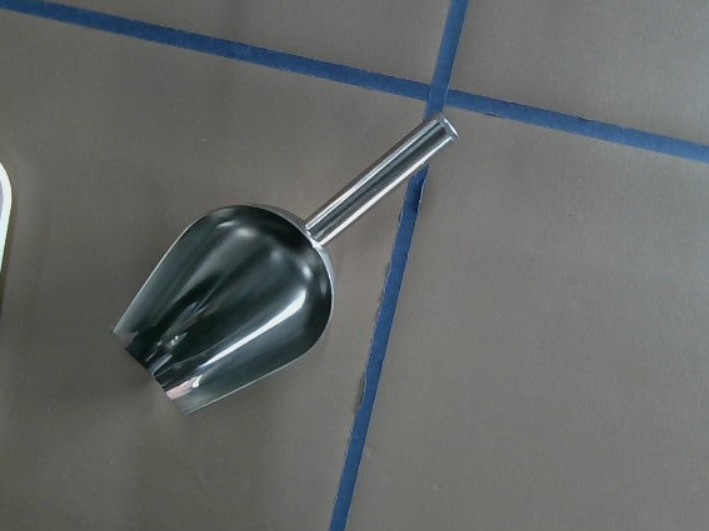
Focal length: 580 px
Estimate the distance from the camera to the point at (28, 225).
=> From the lens, the point at (28, 225) is about 0.362 m away.
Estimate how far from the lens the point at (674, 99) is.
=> The z-distance from the camera to the point at (674, 99) is 0.338 m.
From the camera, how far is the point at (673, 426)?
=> Seen from the camera, the point at (673, 426) lies at a depth of 0.365 m.
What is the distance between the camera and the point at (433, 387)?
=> The distance between the lens and the point at (433, 387) is 0.367 m.
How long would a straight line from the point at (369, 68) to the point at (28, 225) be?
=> Going straight from the point at (369, 68) to the point at (28, 225) covers 0.233 m.
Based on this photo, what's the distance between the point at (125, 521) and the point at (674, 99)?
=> The point at (674, 99) lies at a distance from the point at (125, 521) of about 0.436 m.
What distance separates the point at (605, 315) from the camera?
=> In this image, the depth of the point at (605, 315) is roughly 0.357 m.
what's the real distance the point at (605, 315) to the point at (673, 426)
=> Taking depth into account, the point at (605, 315) and the point at (673, 426) are 0.085 m apart.
